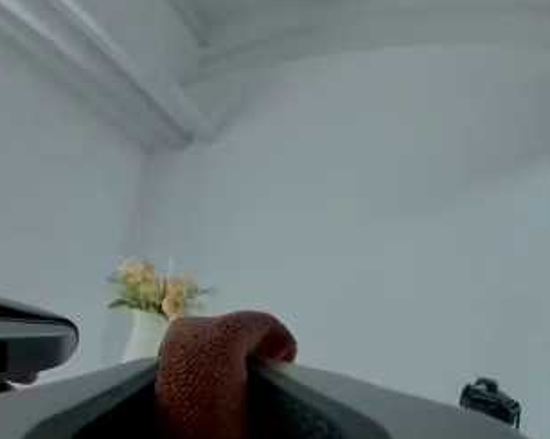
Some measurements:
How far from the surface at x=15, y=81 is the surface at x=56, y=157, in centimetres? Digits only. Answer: 41.5
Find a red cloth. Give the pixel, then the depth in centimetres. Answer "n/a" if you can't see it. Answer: x=205, y=353, 8.7 cm
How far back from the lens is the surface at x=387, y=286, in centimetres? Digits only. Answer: 97.2
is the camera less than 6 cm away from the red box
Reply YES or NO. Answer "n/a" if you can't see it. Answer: n/a
